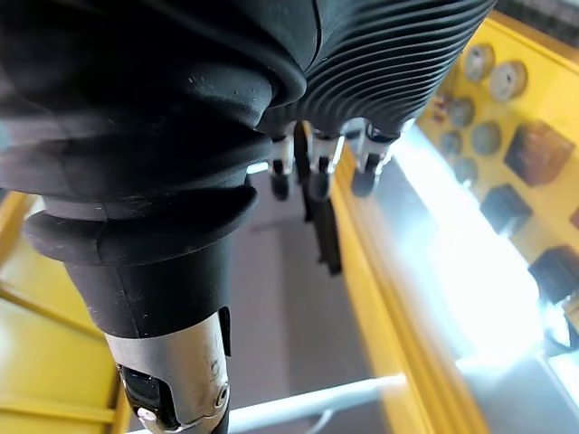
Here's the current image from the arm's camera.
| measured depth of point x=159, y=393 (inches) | 3.1 |
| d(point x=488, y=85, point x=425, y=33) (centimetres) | 79.0 |
